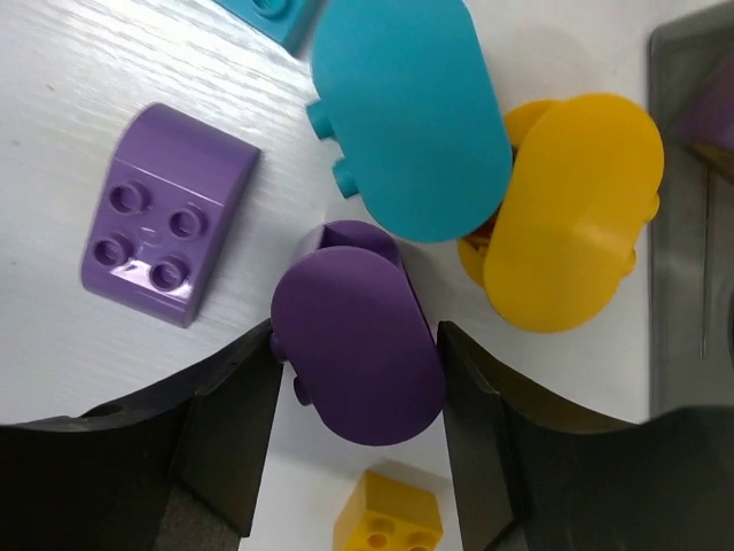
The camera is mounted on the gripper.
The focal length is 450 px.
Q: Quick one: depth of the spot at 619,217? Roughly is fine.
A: 115 millimeters
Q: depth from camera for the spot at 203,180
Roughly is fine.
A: 120 millimeters
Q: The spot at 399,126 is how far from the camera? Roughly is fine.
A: 105 millimeters
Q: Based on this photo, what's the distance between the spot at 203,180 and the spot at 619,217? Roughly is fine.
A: 109 millimeters
